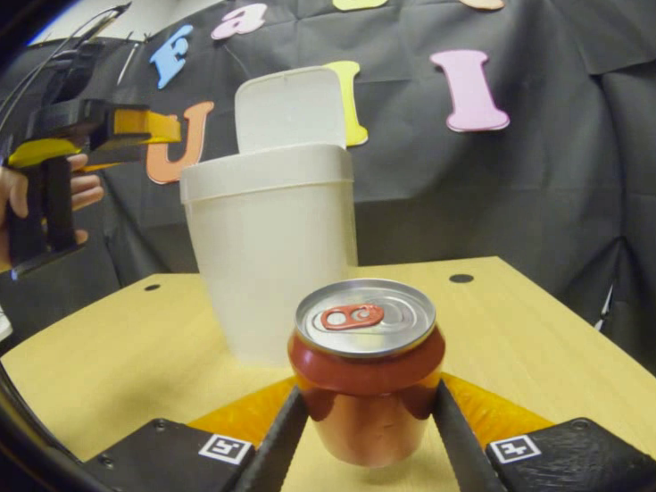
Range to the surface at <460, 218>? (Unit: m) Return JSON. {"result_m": 0.686}
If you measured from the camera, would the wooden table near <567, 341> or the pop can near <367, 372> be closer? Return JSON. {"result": "pop can"}
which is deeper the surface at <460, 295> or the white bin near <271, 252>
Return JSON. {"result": "surface at <460, 295>"}
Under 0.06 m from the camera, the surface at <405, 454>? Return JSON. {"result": false}
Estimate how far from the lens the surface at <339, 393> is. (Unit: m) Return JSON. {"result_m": 0.089}
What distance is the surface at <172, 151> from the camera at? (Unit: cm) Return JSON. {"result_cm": 87.3}
